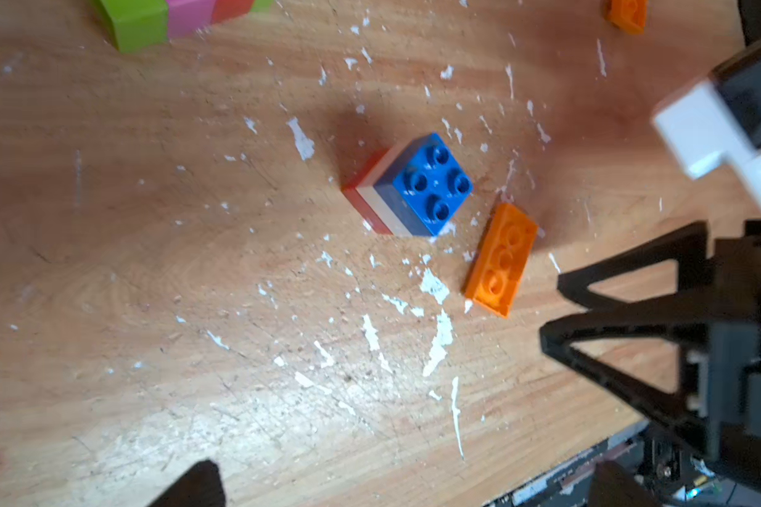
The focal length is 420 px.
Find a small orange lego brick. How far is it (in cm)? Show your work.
Pixel: (497, 269)
Edge pixels: (484, 306), (519, 210)
Size in the image = √((519 − 484)² + (306 − 210)²) = 102 px
Real size ≈ 6.4 cm
Depth = focal length × real size ÷ size in the image = 420 × 6.4 ÷ 102 = 26.4 cm
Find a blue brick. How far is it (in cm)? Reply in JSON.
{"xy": [423, 187], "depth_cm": 17.5}
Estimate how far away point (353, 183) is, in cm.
21.6
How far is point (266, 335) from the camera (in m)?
0.206
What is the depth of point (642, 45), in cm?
35.7
